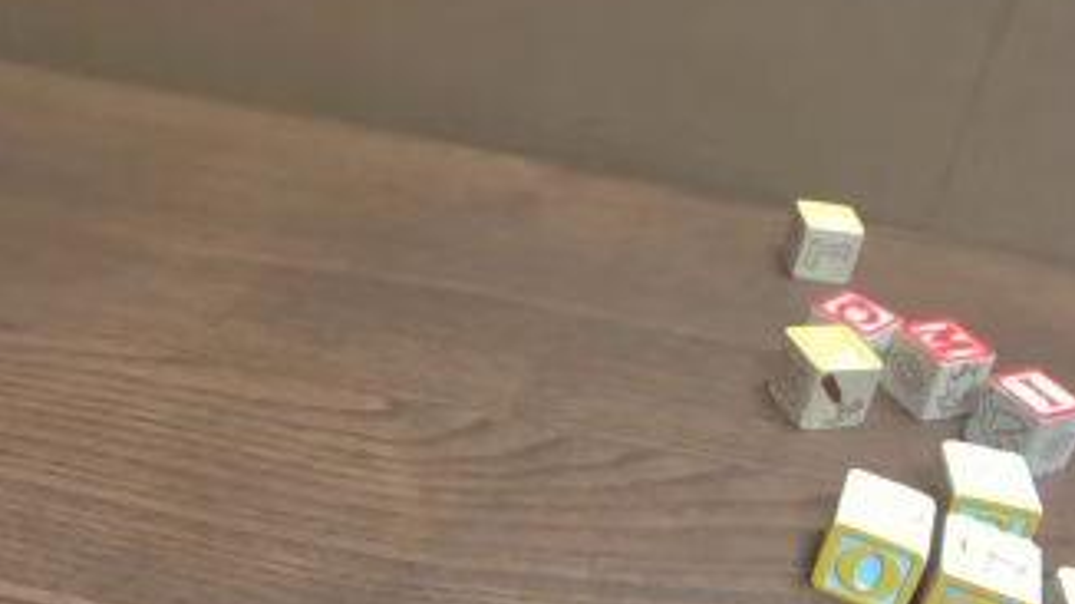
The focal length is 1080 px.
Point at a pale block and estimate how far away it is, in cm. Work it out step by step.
Pixel: (872, 559)
Edges: (832, 529), (925, 561)
Size in pixels = √((925 − 832)² + (561 − 529)²) = 98 px
Actual size ≈ 2.9 cm
Distance = focal length × actual size / size in pixels = 1080 × 2.9 / 98 = 32.0 cm
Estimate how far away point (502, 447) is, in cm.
38.9
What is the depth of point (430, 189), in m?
0.567
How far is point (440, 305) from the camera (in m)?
0.468
